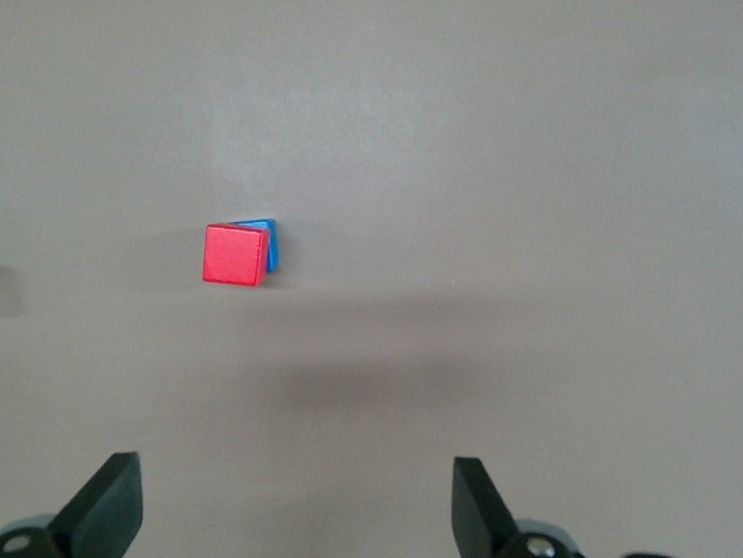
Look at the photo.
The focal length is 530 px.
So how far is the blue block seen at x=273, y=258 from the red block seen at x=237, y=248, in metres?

Estimated: 0.069m.

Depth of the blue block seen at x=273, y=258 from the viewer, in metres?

Close to 0.516m.

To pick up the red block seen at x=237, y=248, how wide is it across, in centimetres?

Somewhere near 5.2cm.

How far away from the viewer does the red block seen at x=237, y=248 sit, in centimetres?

Approximately 45.2cm.

